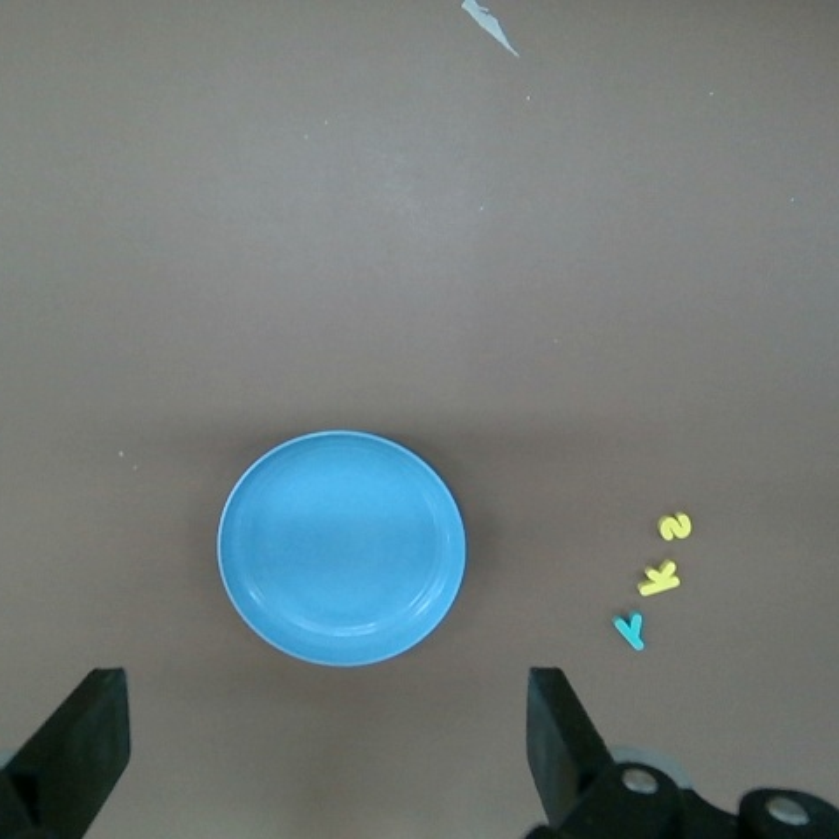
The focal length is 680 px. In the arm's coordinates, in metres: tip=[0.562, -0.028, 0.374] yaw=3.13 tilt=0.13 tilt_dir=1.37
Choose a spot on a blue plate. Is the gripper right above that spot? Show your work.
Blue plate: at (341, 532)
Where the gripper would land: (371, 400)
Error right in the picture: about -0.026 m
Error up in the picture: about -0.107 m
Picture right, in the arm's axes = (cos(yaw), sin(yaw)) = (cos(3.13), sin(3.13)) = (-1.000, 0.012)
Picture up, in the arm's axes = (-sin(yaw), cos(yaw)) = (-0.012, -1.000)
Move = error right * picture right + error up * picture up = -0.026 * (-1.000, 0.012) + (-0.107) * (-0.012, -1.000) = (0.027, 0.107) m
Target = tip + move = (0.562, -0.028) + (0.027, 0.107) = (0.589, 0.079) m
Distance to move = sqrt(0.027^2 + 0.107^2) = 0.110 m
Lined up (within 0.02 m)? 0.110 >= 0.02, so no
